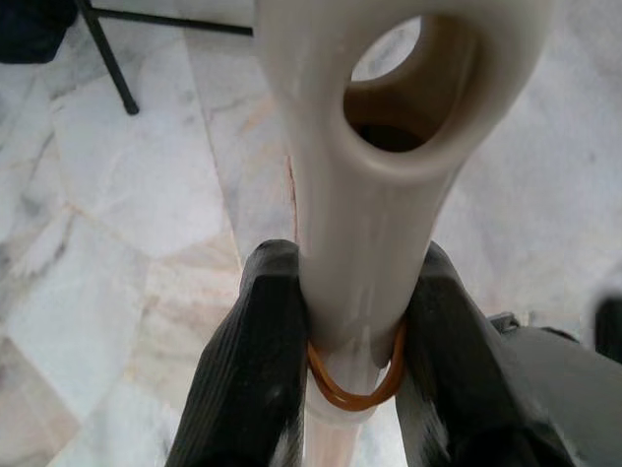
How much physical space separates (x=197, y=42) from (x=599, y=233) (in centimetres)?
83.0

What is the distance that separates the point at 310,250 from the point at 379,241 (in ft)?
0.037

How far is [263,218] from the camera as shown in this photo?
2.470 feet

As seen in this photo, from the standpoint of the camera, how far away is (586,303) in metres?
0.636

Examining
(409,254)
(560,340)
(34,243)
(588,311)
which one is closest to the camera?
(409,254)

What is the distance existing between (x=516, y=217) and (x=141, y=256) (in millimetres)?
689

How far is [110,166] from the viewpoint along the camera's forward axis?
0.825m

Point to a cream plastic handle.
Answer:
(391, 194)

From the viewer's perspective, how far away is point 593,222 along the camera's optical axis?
648mm

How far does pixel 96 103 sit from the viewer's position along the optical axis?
0.852m

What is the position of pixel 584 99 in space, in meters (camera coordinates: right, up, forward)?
(0.467, 0.230, 0.679)

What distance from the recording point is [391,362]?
0.076 m

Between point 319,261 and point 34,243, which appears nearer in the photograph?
point 319,261

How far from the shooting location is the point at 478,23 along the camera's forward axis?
6.2cm

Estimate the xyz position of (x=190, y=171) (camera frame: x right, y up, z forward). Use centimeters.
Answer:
(-23.7, 12.1, 79.1)

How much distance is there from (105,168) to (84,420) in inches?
19.32

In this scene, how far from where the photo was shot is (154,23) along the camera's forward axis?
82.0cm

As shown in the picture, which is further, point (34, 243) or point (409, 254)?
point (34, 243)
